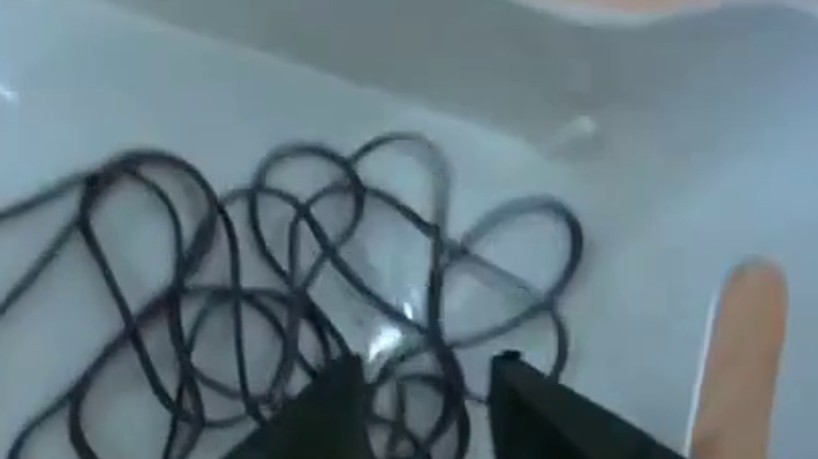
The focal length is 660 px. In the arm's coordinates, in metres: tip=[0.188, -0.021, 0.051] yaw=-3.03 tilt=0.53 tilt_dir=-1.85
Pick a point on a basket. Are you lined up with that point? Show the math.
Basket: pixel (810, 122)
Spot straight below the gripper: (359, 376)
Offset right in the picture ~ 0.066 m
Offset up in the picture ~ 0.045 m
Picture right, in the arm's axes = (cos(yaw), sin(yaw)) = (cos(-3.03), sin(-3.03)) = (-0.994, -0.111)
Picture up, in the arm's axes = (-sin(yaw), cos(yaw)) = (0.111, -0.994)
Move = offset right * picture right + offset up * picture up = 0.066 * (-0.994, -0.111) + 0.045 * (0.111, -0.994) = (-0.061, -0.052) m
New position = tip + move = (0.188, -0.021) + (-0.061, -0.052) = (0.127, -0.073) m
Length of the move = sqrt((-0.061)**2 + (-0.052)**2) = 0.080 m
Lined up (within 0.02 m)? 0.080 >= 0.02, so no
